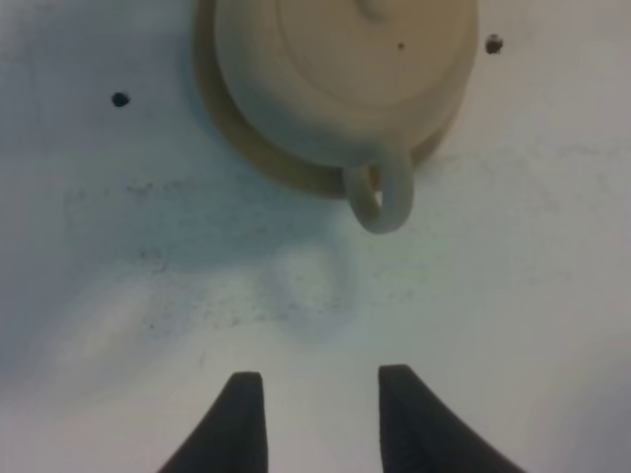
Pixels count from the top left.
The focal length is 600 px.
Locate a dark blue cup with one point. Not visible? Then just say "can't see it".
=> can't see it
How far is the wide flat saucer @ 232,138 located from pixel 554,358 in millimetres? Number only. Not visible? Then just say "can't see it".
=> 169
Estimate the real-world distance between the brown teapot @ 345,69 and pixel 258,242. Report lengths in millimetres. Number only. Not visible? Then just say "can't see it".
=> 87
